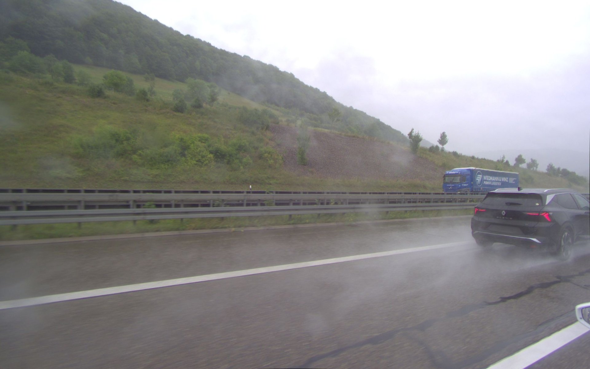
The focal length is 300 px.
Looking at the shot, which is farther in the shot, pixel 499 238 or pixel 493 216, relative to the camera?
pixel 493 216

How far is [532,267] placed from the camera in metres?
5.65

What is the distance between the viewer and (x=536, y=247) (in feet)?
18.5

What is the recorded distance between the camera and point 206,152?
35407 mm

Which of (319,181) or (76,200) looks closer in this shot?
(76,200)

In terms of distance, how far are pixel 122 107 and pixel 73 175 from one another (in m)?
20.4

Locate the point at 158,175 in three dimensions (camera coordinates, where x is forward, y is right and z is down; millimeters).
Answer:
(30127, -13858, -1096)

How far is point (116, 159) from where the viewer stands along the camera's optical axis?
3058cm

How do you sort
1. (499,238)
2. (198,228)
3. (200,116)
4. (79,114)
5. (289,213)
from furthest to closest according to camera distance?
(200,116) → (79,114) → (289,213) → (198,228) → (499,238)

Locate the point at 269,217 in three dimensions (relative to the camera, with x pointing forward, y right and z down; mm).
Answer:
(10956, -997, 1067)

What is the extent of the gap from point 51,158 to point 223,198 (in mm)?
24666

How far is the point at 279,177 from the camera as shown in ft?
123

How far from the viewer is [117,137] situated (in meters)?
32.5

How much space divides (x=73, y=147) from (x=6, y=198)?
88.9 ft

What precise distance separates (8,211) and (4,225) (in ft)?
1.75

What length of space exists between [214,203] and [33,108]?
38532 mm

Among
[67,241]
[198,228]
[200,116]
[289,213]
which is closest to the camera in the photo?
[67,241]

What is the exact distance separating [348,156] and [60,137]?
41.0 metres

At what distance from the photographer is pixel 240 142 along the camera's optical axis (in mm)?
38612

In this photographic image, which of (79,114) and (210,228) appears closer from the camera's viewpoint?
(210,228)

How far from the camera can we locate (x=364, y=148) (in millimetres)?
63251

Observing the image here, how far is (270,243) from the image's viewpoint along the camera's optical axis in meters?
10.9

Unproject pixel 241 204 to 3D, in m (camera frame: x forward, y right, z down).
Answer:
(12.54, -2.32, 0.72)
